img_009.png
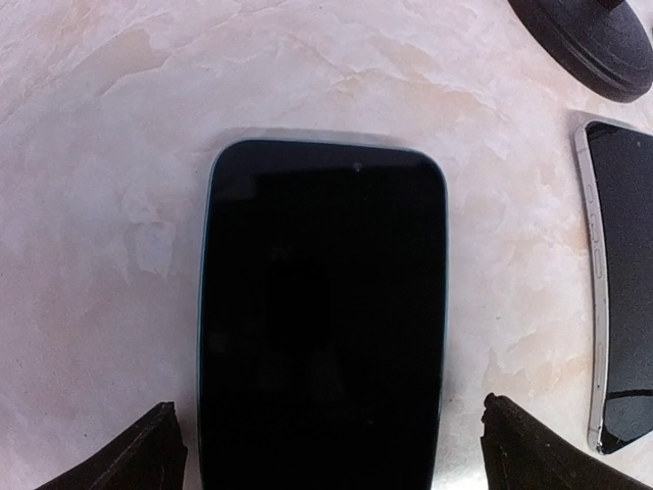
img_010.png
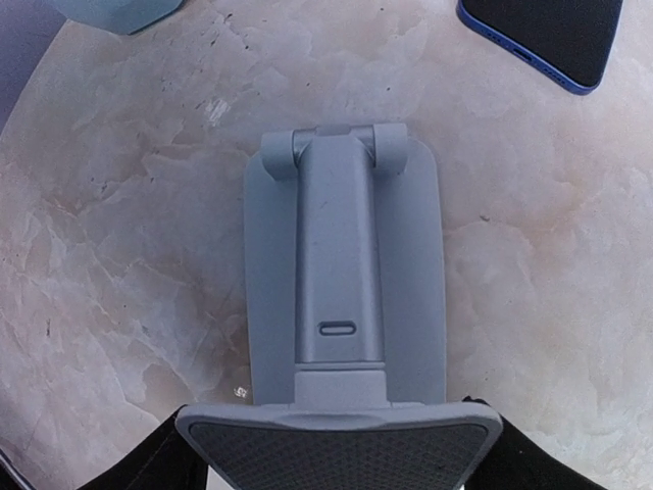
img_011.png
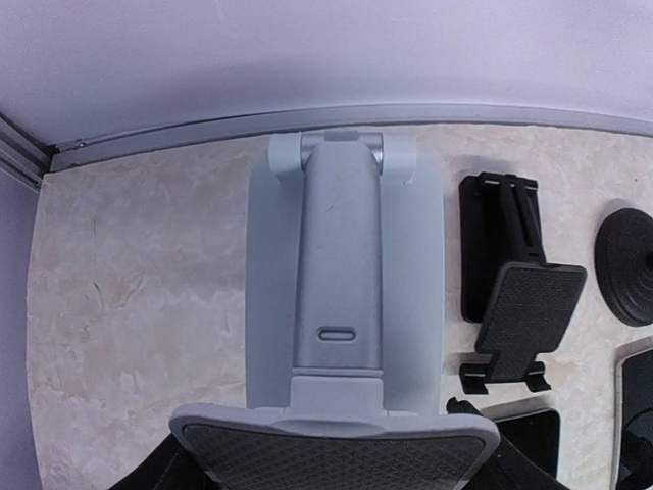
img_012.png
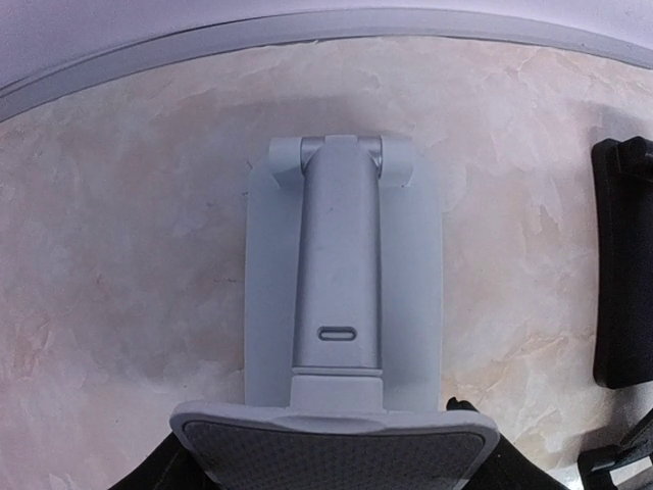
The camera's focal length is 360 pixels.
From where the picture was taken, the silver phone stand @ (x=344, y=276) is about 82 mm away.
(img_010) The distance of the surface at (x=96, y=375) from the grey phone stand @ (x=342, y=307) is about 126 mm.
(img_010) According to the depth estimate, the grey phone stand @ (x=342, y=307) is 85 mm from the camera.
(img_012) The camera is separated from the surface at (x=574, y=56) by 141 mm.
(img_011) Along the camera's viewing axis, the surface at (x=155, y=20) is 190 mm out.
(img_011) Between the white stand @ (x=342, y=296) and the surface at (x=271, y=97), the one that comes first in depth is the white stand @ (x=342, y=296).
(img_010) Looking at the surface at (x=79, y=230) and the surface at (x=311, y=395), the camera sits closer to the surface at (x=311, y=395).
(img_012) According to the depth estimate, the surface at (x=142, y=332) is 124 mm from the camera.
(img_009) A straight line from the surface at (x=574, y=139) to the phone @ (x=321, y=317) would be 133 mm long.
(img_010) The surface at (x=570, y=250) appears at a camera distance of 116 mm.
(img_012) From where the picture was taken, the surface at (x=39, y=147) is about 133 mm away.
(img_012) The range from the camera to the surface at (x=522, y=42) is 143 mm.
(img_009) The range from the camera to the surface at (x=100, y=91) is 109 mm.
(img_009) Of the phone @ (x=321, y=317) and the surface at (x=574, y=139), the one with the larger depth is the surface at (x=574, y=139).
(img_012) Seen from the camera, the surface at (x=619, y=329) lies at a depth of 119 mm.
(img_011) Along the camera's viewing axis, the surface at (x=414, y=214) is 121 mm out.
